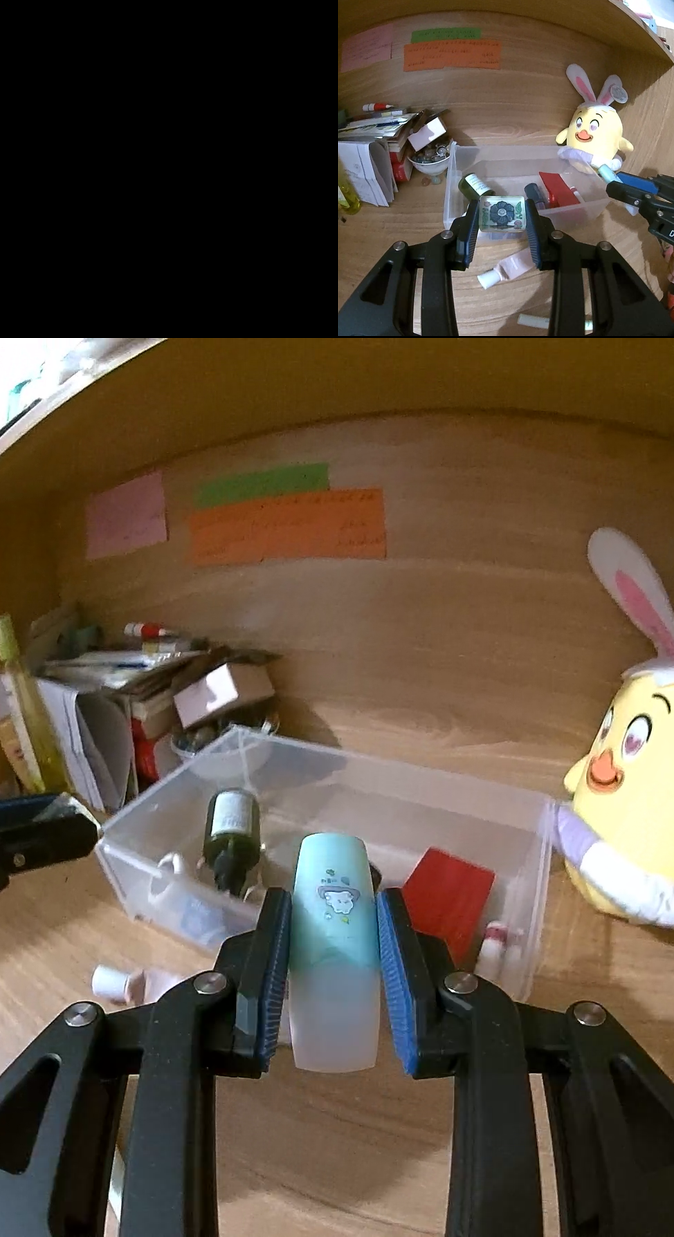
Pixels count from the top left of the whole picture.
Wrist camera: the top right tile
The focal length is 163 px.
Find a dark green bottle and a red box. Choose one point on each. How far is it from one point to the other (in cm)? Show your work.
Dark green bottle: at (473, 186), depth ≈ 24.7 cm
Red box: at (558, 192), depth ≈ 29.8 cm
Gap in the image plane ≈ 15.3 cm
Depth gap = 29.8 - 24.7 = 5.1 cm
Distance = √(gap in the image plane² + depth gap²) = √(15.3² + 5.1²) = 16.1 cm
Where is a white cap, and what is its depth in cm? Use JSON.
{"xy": [489, 279], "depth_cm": 16.2}
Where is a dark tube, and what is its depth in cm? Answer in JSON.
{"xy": [536, 193], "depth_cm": 27.8}
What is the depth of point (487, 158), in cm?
31.3
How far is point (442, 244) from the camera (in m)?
0.066
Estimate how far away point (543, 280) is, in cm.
17.8
